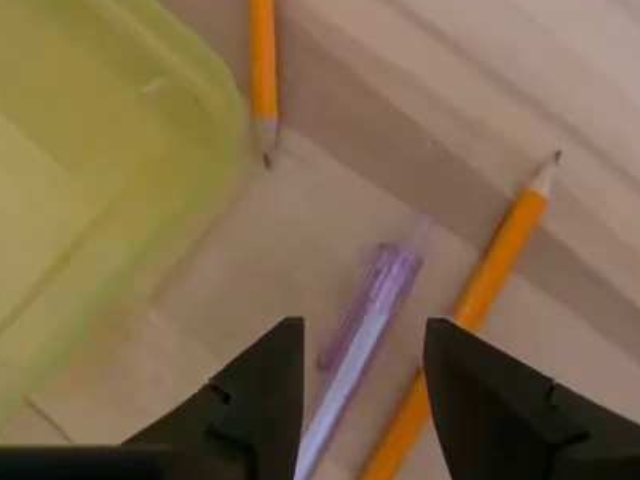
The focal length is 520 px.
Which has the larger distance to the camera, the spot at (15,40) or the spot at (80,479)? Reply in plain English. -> I think the spot at (15,40).
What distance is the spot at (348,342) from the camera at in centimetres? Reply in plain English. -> Looks like 17.4 cm.
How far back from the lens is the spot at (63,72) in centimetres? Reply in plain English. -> The depth is 17.5 cm.
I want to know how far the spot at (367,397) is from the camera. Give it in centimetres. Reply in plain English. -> Roughly 17.4 cm.
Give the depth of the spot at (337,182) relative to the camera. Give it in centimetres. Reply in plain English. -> About 17.6 cm.
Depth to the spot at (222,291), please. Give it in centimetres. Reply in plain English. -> Around 17.2 cm.
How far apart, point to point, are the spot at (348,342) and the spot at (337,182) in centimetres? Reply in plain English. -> About 5.4 cm.
